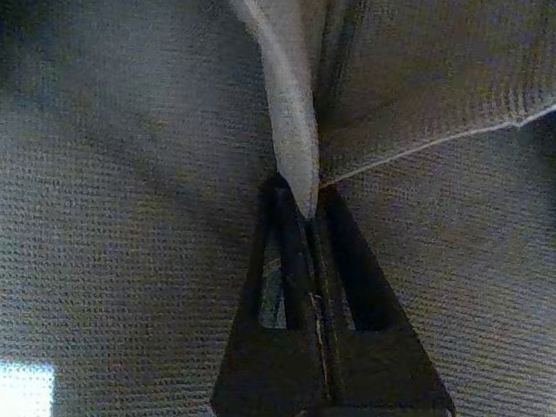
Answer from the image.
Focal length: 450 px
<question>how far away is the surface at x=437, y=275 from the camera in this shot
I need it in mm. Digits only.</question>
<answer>146</answer>
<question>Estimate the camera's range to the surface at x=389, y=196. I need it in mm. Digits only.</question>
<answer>146</answer>
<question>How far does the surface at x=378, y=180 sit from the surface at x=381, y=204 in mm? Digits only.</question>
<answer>8</answer>
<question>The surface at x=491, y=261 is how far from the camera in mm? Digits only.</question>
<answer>147</answer>
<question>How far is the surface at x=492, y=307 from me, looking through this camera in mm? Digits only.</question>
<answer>143</answer>
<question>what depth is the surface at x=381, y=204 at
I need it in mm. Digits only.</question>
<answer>145</answer>
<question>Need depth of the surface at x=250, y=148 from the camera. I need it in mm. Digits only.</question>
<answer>134</answer>
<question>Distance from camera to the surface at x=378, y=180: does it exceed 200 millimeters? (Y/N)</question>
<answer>N.</answer>
